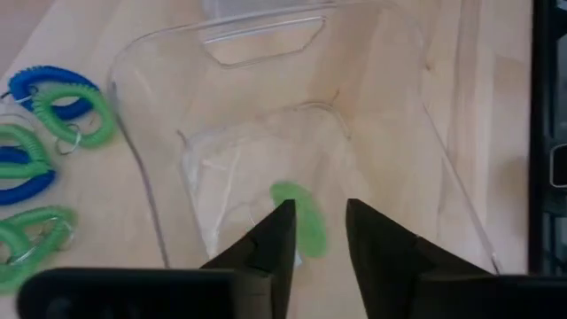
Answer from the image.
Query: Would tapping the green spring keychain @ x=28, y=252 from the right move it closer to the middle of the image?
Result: no
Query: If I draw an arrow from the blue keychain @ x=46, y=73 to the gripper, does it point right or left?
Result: right
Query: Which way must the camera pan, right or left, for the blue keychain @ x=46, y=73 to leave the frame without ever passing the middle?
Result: right
